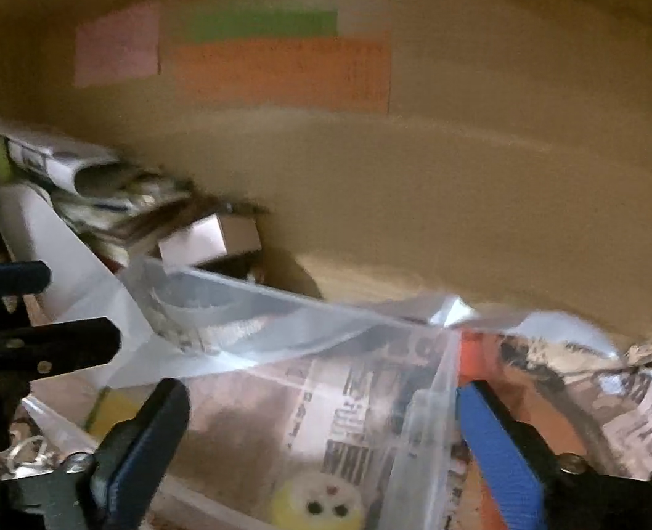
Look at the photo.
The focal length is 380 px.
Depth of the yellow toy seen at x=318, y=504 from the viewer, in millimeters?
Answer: 198 millimeters
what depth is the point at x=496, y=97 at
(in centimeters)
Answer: 25.5 centimeters
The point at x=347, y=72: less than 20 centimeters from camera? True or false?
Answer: false
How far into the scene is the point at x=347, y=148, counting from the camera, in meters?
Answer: 0.314 meters
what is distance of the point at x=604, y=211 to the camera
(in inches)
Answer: 10.2 inches
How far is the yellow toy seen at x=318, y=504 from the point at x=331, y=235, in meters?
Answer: 0.234 meters
